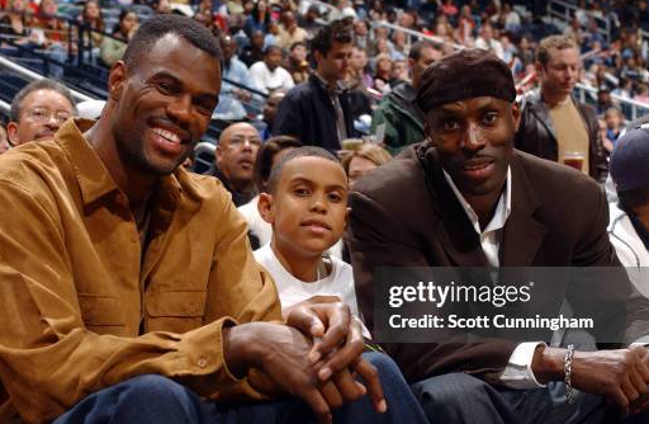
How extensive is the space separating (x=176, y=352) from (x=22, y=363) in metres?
0.28

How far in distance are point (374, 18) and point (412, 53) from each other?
35.4 feet

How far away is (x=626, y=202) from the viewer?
3.20 metres

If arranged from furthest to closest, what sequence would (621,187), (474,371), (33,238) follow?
(621,187), (474,371), (33,238)

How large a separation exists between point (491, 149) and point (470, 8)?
695 inches

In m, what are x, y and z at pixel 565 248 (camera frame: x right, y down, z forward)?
(0.67, 0.10, 2.72)

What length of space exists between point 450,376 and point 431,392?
0.08 metres

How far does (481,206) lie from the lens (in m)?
2.70

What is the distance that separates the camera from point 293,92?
5437 mm

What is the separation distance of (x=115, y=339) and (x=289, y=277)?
4.38 feet

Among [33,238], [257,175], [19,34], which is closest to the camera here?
[33,238]

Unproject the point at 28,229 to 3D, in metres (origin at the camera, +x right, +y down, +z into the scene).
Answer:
(-0.57, 0.03, 1.86)

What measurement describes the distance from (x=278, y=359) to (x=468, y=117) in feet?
3.57

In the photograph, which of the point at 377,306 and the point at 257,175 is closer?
the point at 377,306

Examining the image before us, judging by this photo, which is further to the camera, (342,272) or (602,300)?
(342,272)

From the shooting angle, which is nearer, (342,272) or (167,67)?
(167,67)

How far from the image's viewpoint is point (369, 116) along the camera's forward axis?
6.99 meters

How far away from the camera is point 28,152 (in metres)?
2.02

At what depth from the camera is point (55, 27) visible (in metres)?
9.84

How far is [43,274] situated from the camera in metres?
1.84

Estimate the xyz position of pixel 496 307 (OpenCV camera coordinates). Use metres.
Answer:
(0.46, 0.26, 2.64)

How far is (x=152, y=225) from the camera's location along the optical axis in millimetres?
2188

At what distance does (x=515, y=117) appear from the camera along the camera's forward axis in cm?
276
